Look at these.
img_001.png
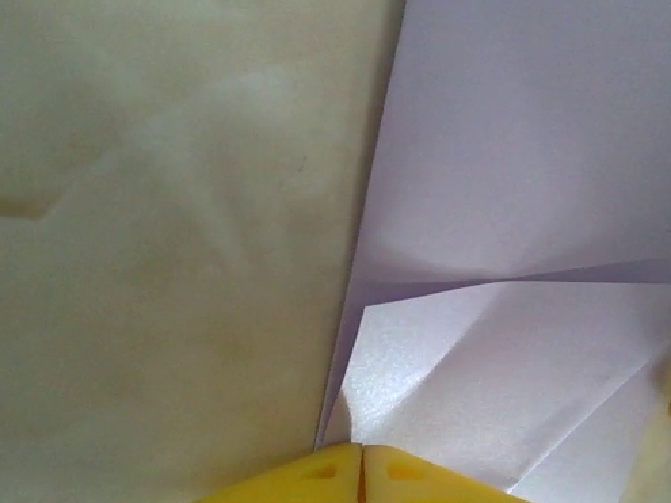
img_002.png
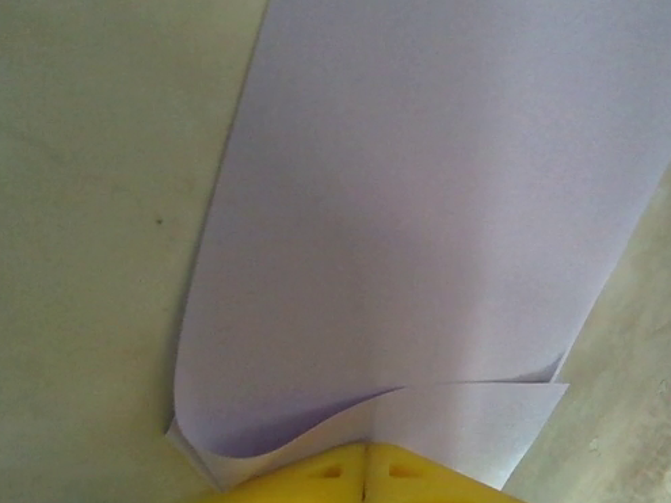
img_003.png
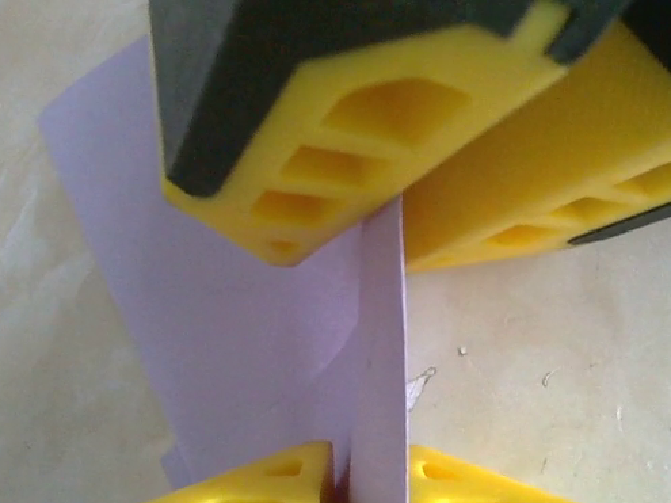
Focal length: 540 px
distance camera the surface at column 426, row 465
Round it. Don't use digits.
three inches
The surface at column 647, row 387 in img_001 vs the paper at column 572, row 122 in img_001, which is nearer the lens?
the paper at column 572, row 122 in img_001
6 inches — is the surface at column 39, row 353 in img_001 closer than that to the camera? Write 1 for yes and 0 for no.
1
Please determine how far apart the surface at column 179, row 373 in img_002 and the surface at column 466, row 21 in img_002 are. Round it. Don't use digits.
two inches
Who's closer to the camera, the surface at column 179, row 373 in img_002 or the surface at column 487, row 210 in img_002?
the surface at column 179, row 373 in img_002
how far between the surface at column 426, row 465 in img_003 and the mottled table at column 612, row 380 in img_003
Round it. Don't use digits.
two inches
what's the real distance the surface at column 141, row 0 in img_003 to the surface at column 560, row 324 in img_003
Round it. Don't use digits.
six inches
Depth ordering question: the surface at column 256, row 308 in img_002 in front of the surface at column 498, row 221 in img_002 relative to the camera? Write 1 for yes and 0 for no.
1
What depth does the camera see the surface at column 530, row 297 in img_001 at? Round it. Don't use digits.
four inches
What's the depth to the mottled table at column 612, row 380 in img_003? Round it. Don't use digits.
four inches
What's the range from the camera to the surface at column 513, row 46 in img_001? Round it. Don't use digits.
three inches
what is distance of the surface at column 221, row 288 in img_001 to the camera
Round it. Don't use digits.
three inches
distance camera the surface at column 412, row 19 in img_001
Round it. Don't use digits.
three inches
